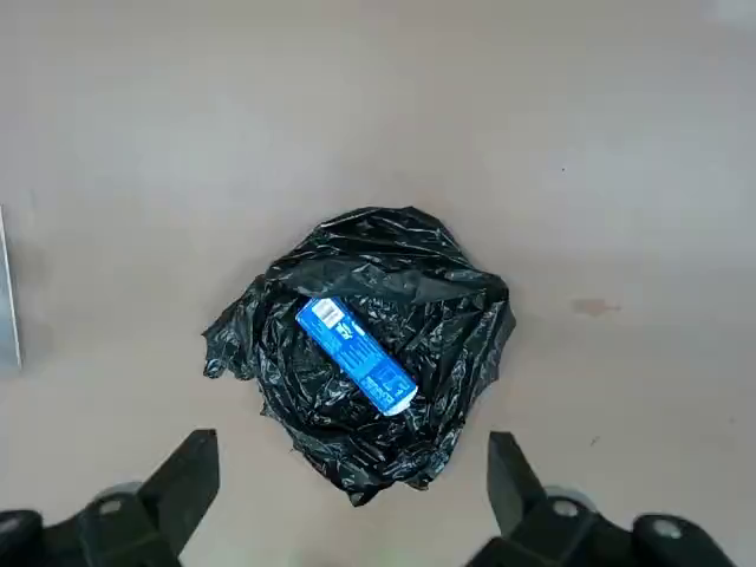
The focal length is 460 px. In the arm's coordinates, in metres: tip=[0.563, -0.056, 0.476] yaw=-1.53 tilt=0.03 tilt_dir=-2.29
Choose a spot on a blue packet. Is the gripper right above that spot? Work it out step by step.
Blue packet: pixel (356, 357)
Spot straight below the gripper: (370, 290)
Gap right in the image ≈ -0.021 m
Gap up in the image ≈ -0.097 m
Image right, in the arm's axes = (cos(yaw), sin(yaw)) = (cos(-1.53), sin(-1.53)) = (0.041, -0.999)
Image up, in the arm's axes = (-sin(yaw), cos(yaw)) = (0.999, 0.041)
Move = gap right · image right + gap up · image up = -0.021 · (0.041, -0.999) + (-0.097) · (0.999, 0.041) = (-0.098, 0.017) m
New position = tip + move = (0.563, -0.056) + (-0.098, 0.017) = (0.465, -0.039) m
Length of the move = √((-0.098)² + 0.017²) = 0.099 m
Lined up (within 0.02 m)? 0.099 ≥ 0.02, so no
